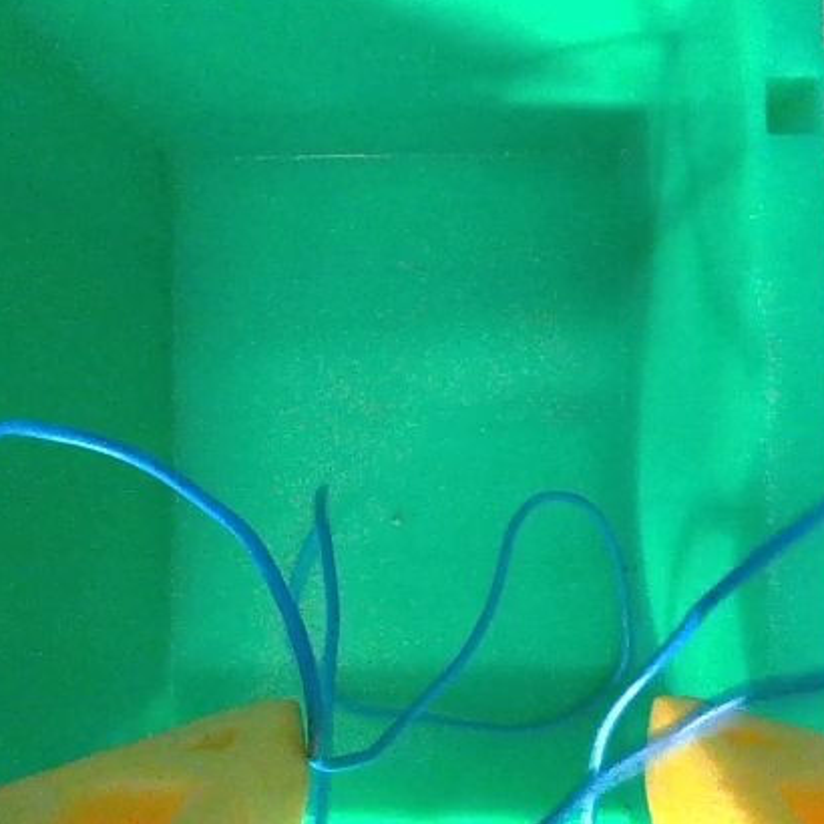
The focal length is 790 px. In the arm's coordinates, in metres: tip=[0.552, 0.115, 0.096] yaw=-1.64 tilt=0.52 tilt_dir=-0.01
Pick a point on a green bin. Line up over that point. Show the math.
Green bin: pixel (421, 260)
Where the gripper would land: (484, 628)
Error right in the picture ~ -0.013 m
Error up in the picture ~ 0.079 m
Picture right, in the arm's axes = (cos(yaw), sin(yaw)) = (cos(-1.64), sin(-1.64)) = (-0.069, -0.998)
Picture up, in the arm's axes = (-sin(yaw), cos(yaw)) = (0.998, -0.069)
Move = error right * picture right + error up * picture up = -0.013 * (-0.069, -0.998) + 0.079 * (0.998, -0.069) = (0.080, 0.008) m
Target = tip + move = (0.552, 0.115) + (0.080, 0.008) = (0.632, 0.123) m
Length of the move = sqrt(0.080**2 + 0.008**2) = 0.080 m
Lined up to begin with (within 0.02 m)? 0.080 >= 0.02, so no
